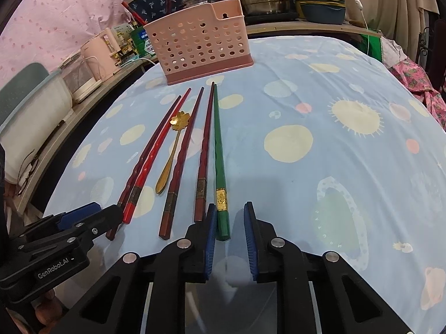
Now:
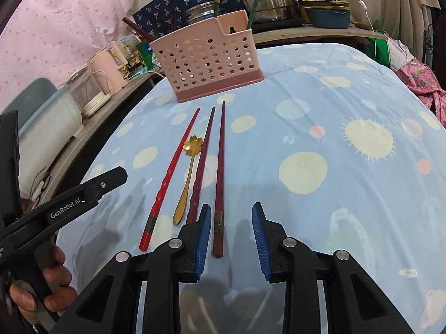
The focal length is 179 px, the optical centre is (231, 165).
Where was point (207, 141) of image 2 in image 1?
[194, 116]
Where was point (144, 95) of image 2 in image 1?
[134, 80]
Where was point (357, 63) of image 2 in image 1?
[347, 54]
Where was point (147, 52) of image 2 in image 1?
[140, 39]
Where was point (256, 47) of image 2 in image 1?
[248, 36]
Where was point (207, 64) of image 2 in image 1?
[199, 47]
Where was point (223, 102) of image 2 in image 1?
[212, 82]
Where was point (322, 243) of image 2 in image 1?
[309, 210]
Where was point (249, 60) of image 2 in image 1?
[240, 45]
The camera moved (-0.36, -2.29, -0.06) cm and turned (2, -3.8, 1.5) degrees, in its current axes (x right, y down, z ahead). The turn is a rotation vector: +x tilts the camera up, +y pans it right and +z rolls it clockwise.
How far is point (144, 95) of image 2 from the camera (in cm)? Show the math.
In image 1: (134, 80)
Lens distortion: too large to triangulate
Depth by eye ≈ 69.3 cm
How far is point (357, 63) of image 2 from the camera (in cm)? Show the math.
In image 1: (347, 54)
Lens distortion: too large to triangulate
Depth by eye ≈ 27.6 cm
